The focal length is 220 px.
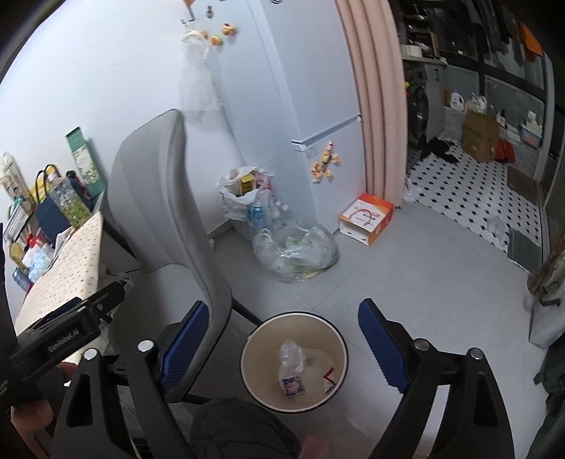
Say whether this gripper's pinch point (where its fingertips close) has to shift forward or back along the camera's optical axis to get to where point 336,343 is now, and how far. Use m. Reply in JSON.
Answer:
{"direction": "forward", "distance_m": 0.329}

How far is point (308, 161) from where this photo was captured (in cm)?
82.0

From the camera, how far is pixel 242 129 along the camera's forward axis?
97.4cm

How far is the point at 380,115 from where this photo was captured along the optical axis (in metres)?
0.82

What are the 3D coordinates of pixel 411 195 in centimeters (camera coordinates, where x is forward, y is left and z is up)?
(124.2, -86.1, 31.0)

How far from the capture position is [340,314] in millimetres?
870

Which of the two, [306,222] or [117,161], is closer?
[117,161]

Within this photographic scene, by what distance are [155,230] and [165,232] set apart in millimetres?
50

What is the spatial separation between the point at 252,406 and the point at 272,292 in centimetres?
69.8

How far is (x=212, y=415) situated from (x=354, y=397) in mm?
572

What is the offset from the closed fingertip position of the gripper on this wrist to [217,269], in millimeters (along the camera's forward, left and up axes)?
(377, 158, -30)

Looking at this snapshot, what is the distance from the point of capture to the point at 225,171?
1212 mm

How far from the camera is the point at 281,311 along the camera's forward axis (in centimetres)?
95.2

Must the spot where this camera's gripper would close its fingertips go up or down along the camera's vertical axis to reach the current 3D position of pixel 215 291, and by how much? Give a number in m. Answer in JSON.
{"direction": "down", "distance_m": 0.083}

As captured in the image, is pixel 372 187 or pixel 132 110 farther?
pixel 372 187

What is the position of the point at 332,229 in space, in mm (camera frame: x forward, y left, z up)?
(1160, -273, 68)

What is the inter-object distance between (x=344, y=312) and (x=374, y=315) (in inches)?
33.54

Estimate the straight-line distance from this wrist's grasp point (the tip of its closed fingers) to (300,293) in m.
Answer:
0.89

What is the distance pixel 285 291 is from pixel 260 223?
0.35 meters

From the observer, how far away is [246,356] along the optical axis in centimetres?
45.5

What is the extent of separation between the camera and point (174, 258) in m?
0.68

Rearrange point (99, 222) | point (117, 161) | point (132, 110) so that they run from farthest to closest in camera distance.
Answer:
point (132, 110)
point (117, 161)
point (99, 222)

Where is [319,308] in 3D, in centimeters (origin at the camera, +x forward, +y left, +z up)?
(91.8, -16.2, -29.0)

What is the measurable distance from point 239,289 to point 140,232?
60.6cm

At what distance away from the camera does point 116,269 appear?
100.7cm

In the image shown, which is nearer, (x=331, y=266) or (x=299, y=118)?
(x=299, y=118)

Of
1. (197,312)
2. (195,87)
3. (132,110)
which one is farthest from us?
(195,87)
